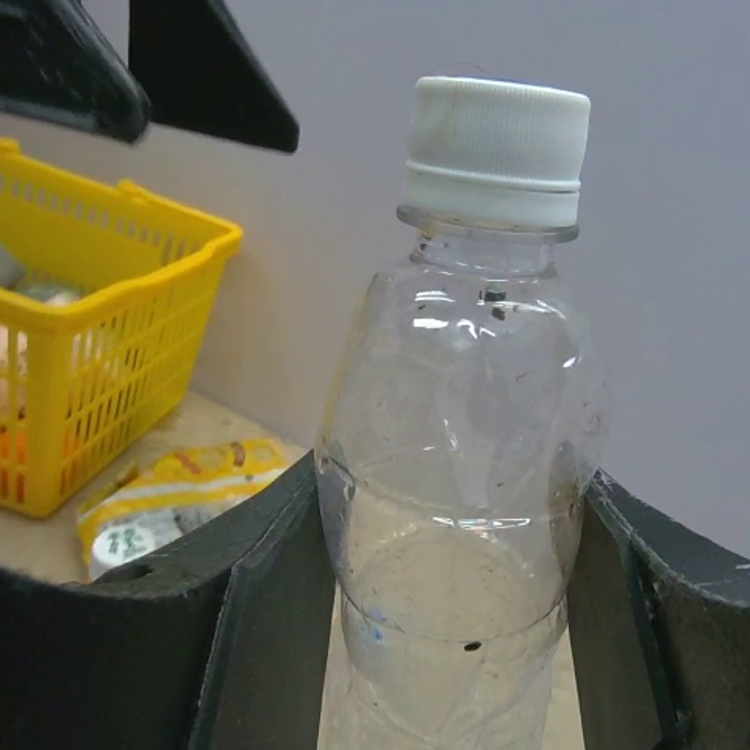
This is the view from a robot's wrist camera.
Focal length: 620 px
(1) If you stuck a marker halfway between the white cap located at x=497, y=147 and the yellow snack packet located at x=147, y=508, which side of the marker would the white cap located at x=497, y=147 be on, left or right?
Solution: right
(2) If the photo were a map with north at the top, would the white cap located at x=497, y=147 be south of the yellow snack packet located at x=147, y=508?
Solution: no
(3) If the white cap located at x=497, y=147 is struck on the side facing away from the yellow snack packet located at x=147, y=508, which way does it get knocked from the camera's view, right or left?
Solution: left
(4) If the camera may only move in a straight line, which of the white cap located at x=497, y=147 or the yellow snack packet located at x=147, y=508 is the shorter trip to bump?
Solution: the white cap
